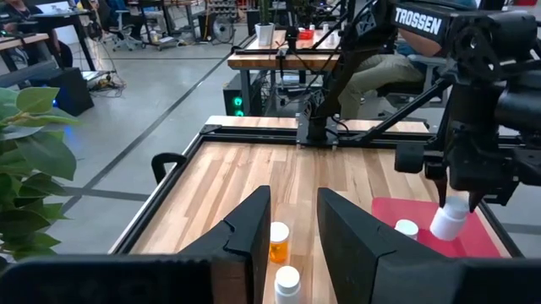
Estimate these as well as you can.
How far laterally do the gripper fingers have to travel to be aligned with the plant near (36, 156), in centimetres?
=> Left by 15.5 centimetres
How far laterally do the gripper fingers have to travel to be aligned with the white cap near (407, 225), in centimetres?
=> Right by 22.7 centimetres
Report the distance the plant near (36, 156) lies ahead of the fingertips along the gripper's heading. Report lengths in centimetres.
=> 5.9 centimetres
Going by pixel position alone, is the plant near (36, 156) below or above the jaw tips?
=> Above
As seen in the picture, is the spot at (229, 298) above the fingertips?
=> No
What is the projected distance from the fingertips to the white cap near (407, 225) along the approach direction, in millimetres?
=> 314 millimetres
